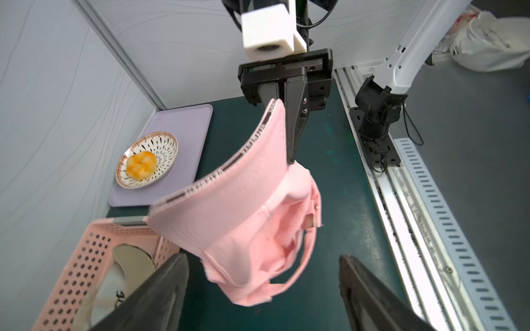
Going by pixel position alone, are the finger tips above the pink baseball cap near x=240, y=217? No.
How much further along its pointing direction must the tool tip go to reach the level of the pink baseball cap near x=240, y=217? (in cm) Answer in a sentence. The along-axis distance from the fingertips to the pink baseball cap near x=240, y=217 works out to 4.9 cm.
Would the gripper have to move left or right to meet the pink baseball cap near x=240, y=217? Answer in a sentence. Horizontally, the pink baseball cap near x=240, y=217 is offset from the gripper to the left.
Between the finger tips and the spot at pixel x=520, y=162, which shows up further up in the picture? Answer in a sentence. In the picture, the spot at pixel x=520, y=162 appears further up.
